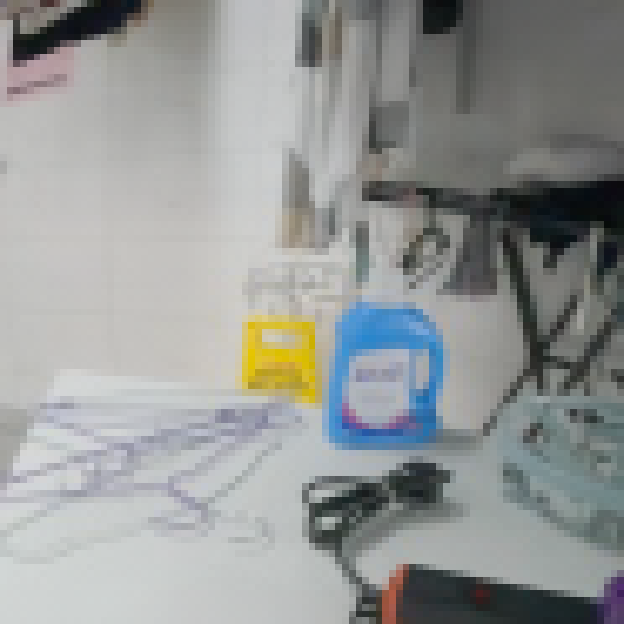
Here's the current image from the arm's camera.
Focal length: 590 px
depth from camera for pixel (x=533, y=77)

5.2 ft

the depth at pixel (x=231, y=332)?

6.9 ft

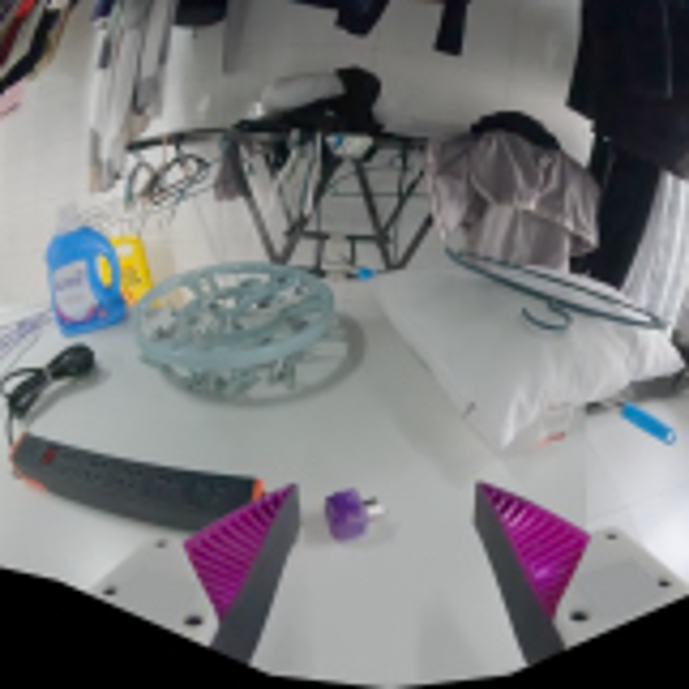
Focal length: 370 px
depth from camera for pixel (x=169, y=147)

3.1 ft

the depth at pixel (x=353, y=143)?

3.1 ft

